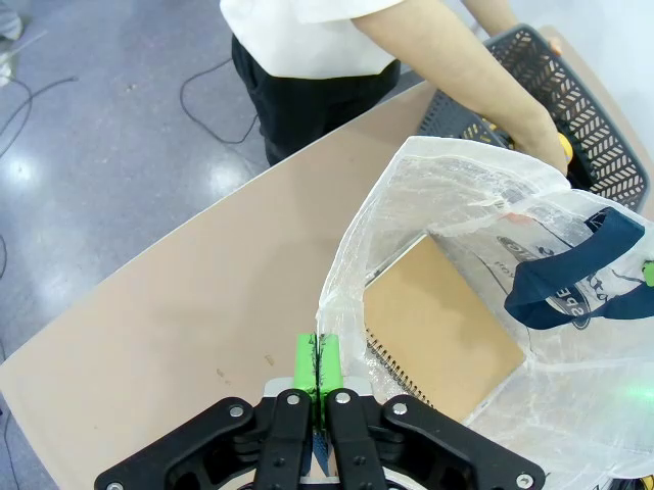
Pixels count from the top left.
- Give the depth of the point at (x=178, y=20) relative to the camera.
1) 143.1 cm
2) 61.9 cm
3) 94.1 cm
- 1) 143.1 cm
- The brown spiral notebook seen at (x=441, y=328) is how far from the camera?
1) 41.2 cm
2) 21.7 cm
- 1) 41.2 cm
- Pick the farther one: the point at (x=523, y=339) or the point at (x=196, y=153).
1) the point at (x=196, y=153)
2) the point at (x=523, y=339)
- 1) the point at (x=196, y=153)
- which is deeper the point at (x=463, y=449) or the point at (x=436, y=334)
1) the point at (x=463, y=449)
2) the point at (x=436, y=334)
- 2) the point at (x=436, y=334)
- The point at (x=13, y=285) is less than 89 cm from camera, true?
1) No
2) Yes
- 1) No
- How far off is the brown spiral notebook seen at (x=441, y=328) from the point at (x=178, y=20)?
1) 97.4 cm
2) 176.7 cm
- 2) 176.7 cm
